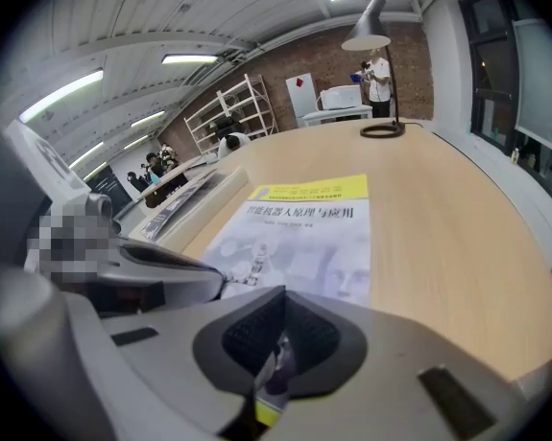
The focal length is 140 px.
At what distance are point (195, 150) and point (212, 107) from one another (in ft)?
8.742

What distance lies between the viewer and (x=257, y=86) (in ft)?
9.393

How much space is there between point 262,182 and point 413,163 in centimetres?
32.7

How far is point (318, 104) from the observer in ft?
8.124

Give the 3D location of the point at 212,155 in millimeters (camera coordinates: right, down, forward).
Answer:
(-2425, -2442, 4978)

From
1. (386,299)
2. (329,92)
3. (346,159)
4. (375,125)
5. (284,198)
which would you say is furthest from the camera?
(329,92)

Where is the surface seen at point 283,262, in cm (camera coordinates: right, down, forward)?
(0.8, 4.4, 15.0)

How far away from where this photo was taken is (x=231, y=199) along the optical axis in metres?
0.311

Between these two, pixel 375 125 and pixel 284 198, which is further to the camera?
pixel 375 125

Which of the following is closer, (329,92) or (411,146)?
(411,146)

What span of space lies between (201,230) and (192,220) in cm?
2.8

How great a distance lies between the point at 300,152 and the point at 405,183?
0.315 metres

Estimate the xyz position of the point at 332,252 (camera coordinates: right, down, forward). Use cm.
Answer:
(5.8, 3.4, 14.1)

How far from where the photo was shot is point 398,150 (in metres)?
0.255

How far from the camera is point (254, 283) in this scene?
0.146 m

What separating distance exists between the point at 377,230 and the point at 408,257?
0.044 m

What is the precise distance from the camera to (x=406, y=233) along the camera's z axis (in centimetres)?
12.3

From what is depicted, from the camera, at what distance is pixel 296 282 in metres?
0.127

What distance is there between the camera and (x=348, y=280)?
113 mm

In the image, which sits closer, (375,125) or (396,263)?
(396,263)

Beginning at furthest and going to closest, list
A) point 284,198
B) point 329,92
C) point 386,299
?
point 329,92
point 284,198
point 386,299

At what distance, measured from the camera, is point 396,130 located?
0.333m

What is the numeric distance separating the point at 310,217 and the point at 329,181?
0.096m
